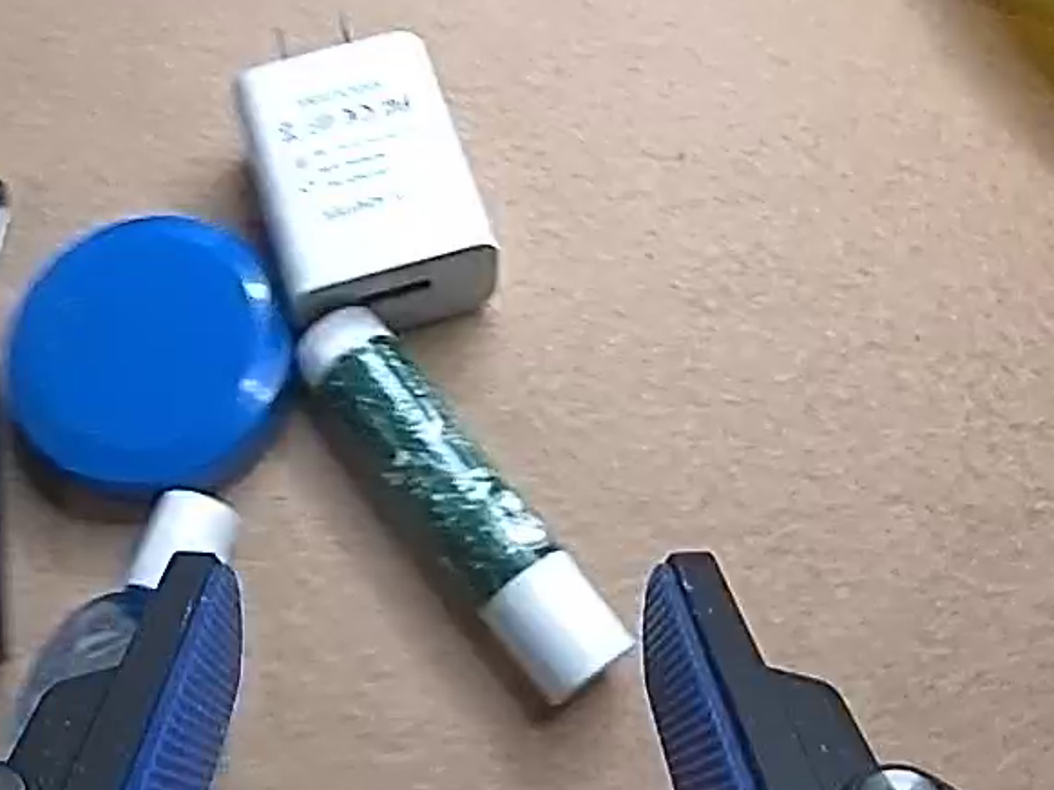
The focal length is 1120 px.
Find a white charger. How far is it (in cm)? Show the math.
Location: (368, 174)
Edge pixels: (325, 46), (407, 326)
Span in the image = sqrt((407 - 325)^2 + (326 - 46)^2) = 292 px
Real span: about 5.1 cm
Distance from the camera = focal length * real span / span in the image = 1120 * 5.1 / 292 = 19.6 cm
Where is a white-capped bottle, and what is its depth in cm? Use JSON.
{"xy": [182, 522], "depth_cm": 16.4}
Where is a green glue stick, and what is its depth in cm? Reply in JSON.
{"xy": [433, 450], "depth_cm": 16.6}
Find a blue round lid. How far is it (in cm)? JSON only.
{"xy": [153, 352], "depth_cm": 17.6}
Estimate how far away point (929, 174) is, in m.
0.206
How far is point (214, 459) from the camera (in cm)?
16.9
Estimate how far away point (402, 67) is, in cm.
19.1
